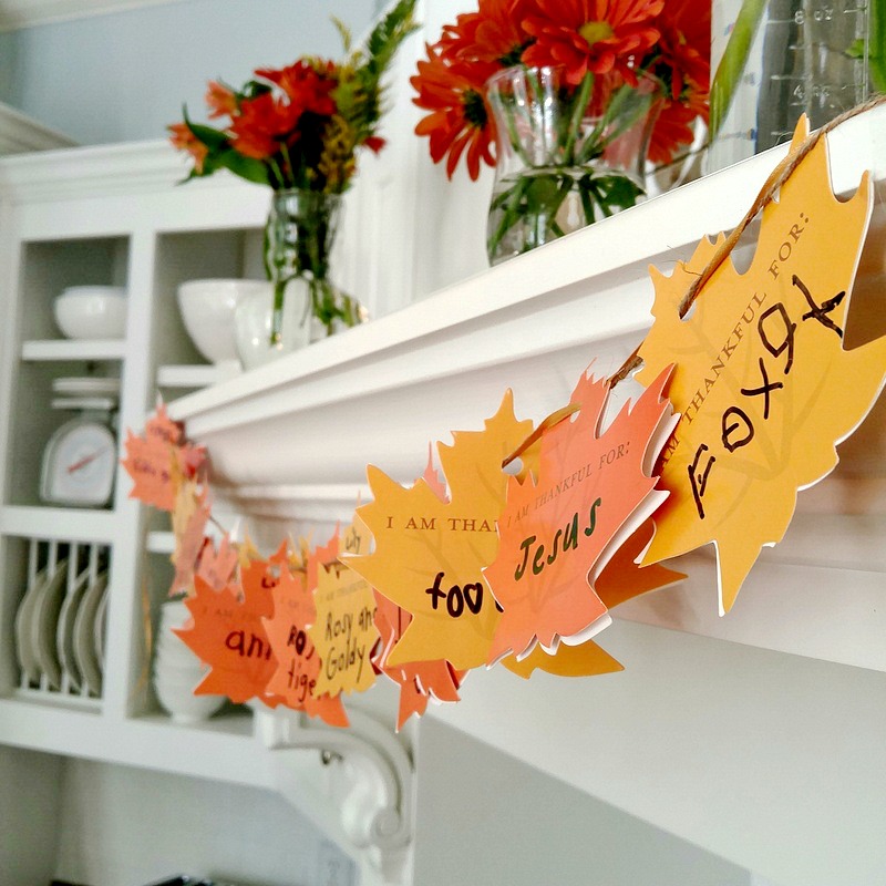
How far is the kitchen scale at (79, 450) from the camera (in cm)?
197.0
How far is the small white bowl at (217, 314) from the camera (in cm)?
176.3
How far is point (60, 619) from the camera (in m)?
1.93
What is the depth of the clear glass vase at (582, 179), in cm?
58.9
